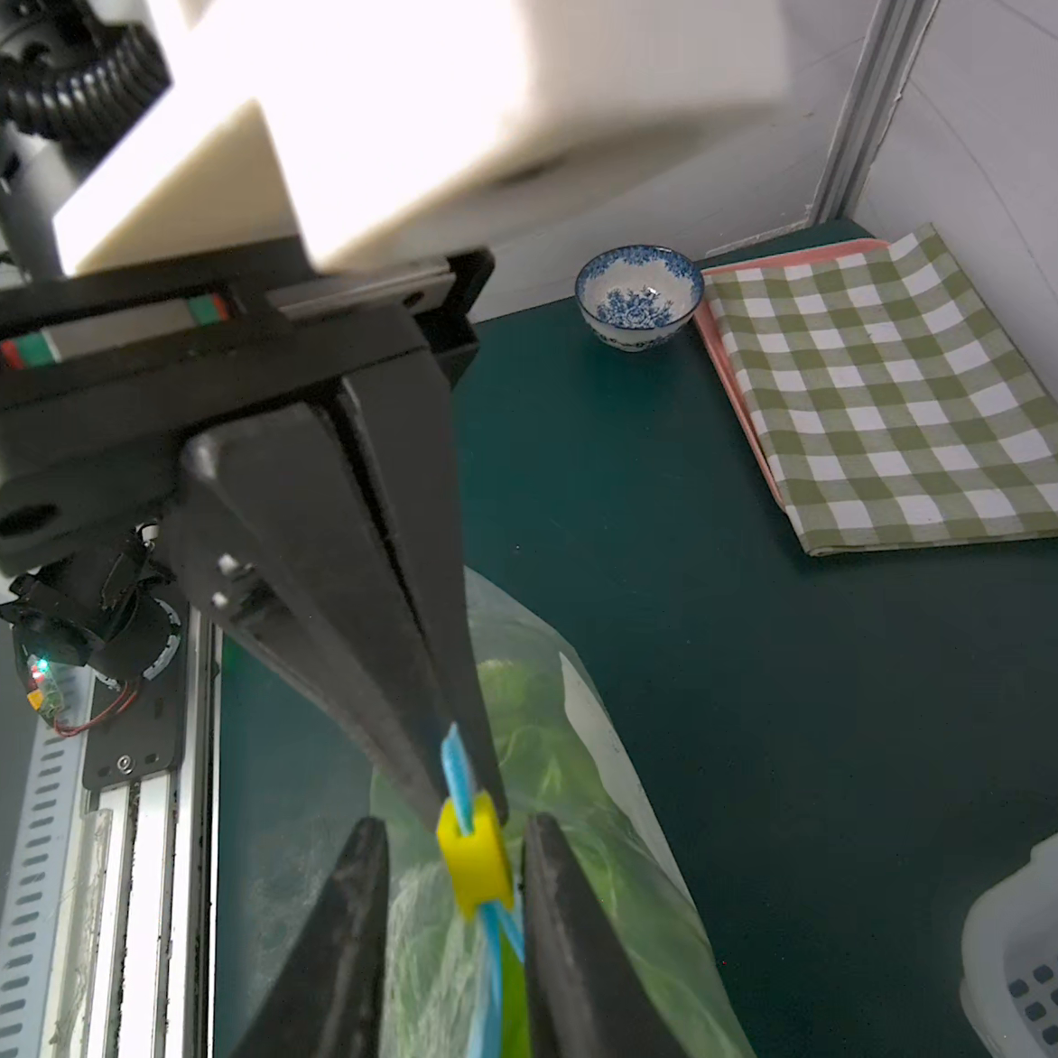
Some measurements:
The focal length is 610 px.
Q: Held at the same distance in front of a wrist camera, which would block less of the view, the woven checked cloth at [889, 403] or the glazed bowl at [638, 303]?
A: the glazed bowl
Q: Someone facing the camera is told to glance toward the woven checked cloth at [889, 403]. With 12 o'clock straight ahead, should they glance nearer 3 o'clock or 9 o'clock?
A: 9 o'clock
